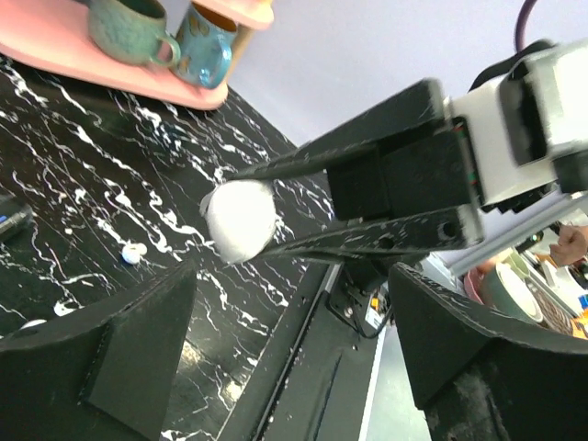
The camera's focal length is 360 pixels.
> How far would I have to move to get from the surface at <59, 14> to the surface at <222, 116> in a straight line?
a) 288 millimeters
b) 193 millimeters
a
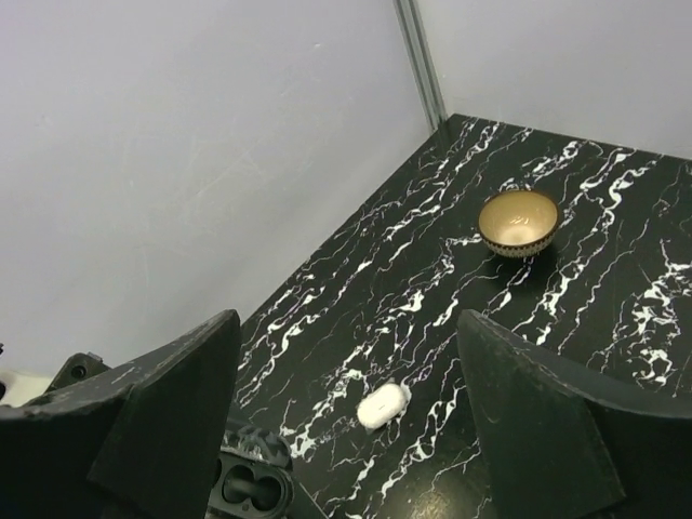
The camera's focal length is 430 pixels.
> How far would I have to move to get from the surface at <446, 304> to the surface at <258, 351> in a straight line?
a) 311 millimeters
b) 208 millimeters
a
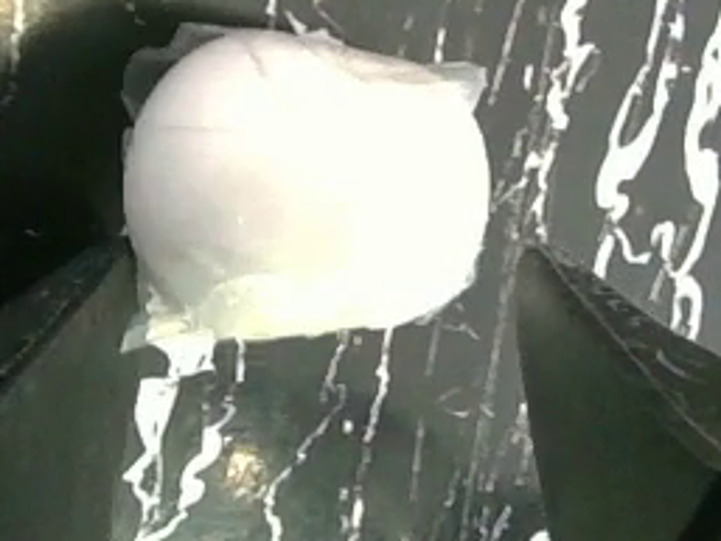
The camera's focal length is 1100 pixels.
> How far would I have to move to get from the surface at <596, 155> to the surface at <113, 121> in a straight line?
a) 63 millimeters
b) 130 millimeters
b
